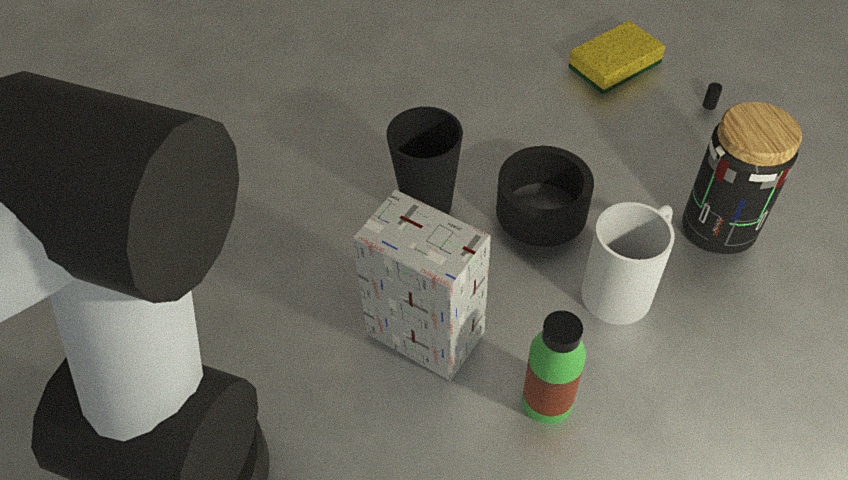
**Which is closest to the camera between the mug located at <620, 277> and the cap located at <712, 96>?
(A) the mug (B) the cap**
(A)

**Compute the depth of the box located at <423, 282> in camera coordinates.
(A) 8.0 inches (B) 13.8 inches (C) 4.6 inches (D) 23.8 inches**
(D)

**How far apart are the spot at pixel <439, 403> and the mug located at <620, 277> in real space, point to point?
(A) 4.4 inches (B) 12.8 inches (C) 7.5 inches**
(C)

**Which one is closer up, the spot at pixel <447, 130> or the spot at pixel <632, 67>?
(A) the spot at pixel <632, 67> (B) the spot at pixel <447, 130>**
(B)

**depth from camera for the spot at pixel <588, 174>
(A) 62.5 inches (B) 44.0 inches (C) 21.8 inches (D) 31.0 inches**
(D)

**What depth would a depth sensor at the camera report for the spot at pixel <439, 403>?
(A) 6.4 inches (B) 27.2 inches (C) 3.1 inches (D) 13.2 inches**
(B)

